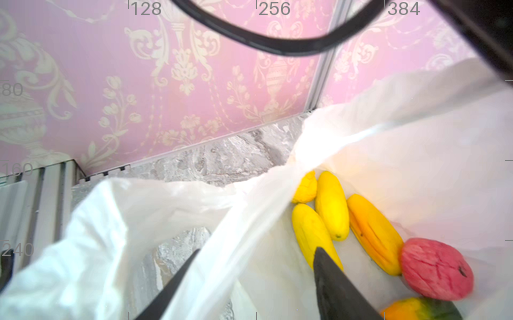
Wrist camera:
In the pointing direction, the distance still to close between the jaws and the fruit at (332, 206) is seven inches.
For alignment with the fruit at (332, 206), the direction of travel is right.
